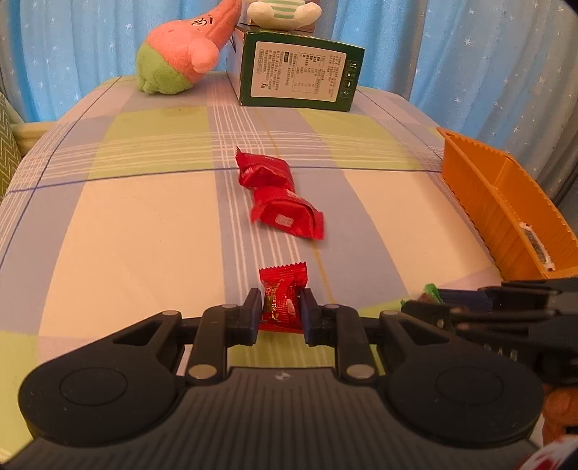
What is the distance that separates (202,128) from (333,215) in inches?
8.23

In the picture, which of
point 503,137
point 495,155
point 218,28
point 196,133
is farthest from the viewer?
point 503,137

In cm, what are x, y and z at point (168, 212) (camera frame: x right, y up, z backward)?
(-10.0, 1.4, -22.3)

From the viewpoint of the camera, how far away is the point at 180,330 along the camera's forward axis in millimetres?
88

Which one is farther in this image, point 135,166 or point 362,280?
point 135,166

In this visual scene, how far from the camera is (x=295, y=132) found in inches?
13.87

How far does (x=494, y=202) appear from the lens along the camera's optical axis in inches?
9.11

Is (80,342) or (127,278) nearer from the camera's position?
(80,342)

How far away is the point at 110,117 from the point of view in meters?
0.33

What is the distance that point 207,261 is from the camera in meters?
0.20

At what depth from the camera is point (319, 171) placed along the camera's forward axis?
0.30 meters

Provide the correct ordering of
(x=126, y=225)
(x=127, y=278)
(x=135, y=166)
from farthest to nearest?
1. (x=135, y=166)
2. (x=126, y=225)
3. (x=127, y=278)

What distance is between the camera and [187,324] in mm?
91

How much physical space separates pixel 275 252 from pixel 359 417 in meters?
0.17

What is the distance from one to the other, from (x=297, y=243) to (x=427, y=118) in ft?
1.86

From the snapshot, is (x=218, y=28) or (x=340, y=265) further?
(x=218, y=28)

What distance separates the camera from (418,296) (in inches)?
8.01

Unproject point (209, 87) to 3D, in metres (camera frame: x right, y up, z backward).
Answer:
(-0.136, 0.265, -0.445)

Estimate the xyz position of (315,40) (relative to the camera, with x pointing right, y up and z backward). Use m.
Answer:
(0.052, 0.291, -0.343)

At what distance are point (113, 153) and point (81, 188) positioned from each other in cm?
6.7

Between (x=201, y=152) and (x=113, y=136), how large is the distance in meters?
0.14

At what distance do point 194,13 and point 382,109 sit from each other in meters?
0.60

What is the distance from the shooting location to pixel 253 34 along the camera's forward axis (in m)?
0.32
